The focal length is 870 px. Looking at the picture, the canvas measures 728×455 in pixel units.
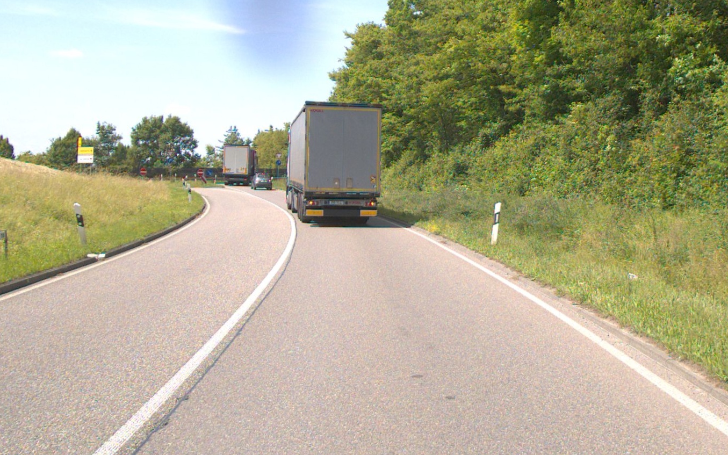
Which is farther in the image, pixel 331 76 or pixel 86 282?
pixel 331 76

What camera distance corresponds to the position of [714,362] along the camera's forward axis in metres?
6.75

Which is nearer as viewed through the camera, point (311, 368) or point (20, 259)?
point (311, 368)

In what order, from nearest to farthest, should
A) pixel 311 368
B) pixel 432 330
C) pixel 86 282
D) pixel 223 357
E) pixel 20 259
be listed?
pixel 311 368 → pixel 223 357 → pixel 432 330 → pixel 86 282 → pixel 20 259

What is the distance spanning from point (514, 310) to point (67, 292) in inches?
254

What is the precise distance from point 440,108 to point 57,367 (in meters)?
37.5

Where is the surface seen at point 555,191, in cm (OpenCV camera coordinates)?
(569, -101, 2553)

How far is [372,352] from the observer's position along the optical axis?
7894 millimetres

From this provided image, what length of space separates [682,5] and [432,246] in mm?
8013

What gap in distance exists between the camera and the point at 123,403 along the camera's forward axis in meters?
6.22

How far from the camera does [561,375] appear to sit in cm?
691

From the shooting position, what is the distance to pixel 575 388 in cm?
646

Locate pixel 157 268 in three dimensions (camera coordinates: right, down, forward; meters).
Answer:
(-3.67, 0.69, 15.90)

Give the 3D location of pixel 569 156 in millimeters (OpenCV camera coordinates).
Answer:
(6086, -2018, 25330)

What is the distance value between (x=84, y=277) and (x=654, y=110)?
42.7 ft

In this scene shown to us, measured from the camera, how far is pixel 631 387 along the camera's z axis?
6528 mm

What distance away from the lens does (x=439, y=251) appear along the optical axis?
19321mm

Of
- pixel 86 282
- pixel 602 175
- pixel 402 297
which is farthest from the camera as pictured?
pixel 602 175

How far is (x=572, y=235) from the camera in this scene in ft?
65.8

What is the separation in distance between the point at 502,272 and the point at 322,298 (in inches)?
175

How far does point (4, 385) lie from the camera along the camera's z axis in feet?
23.0

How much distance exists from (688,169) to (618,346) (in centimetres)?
918

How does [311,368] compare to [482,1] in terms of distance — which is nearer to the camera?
[311,368]
